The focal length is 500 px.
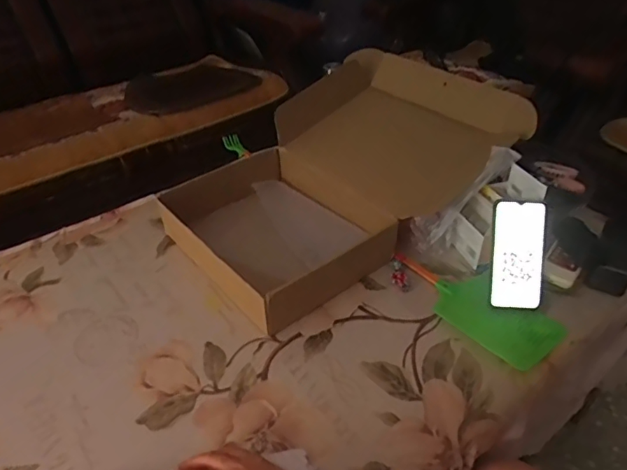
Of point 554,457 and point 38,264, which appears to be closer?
point 38,264

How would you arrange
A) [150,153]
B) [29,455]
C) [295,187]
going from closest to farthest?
[29,455] → [295,187] → [150,153]

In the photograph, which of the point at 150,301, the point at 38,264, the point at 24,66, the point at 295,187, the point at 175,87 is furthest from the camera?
the point at 175,87

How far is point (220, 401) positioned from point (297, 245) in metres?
0.31

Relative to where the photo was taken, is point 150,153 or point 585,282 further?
point 150,153

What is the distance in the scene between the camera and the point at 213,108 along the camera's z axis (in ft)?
5.12

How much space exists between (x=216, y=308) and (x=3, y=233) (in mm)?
812

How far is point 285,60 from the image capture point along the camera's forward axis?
175.1 centimetres

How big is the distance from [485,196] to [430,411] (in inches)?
13.74

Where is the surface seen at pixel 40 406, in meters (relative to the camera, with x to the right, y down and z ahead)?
(-0.340, 0.214, 0.623)

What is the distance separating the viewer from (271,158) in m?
0.99

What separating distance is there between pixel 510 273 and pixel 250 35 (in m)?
1.55

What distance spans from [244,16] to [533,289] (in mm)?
1542

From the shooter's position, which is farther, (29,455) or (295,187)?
(295,187)

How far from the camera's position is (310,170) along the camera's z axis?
919 millimetres

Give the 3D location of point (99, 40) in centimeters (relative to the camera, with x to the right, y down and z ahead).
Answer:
(-76.1, -69.1, 177.7)

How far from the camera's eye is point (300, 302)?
0.71 metres

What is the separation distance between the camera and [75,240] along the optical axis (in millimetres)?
886

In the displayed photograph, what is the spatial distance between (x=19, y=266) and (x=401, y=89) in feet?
2.54

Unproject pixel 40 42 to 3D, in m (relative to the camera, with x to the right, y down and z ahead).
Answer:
(-0.894, -0.632, 1.637)

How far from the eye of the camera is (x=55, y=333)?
714mm

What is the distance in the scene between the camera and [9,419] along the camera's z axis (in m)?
0.61

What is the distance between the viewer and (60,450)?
0.58m
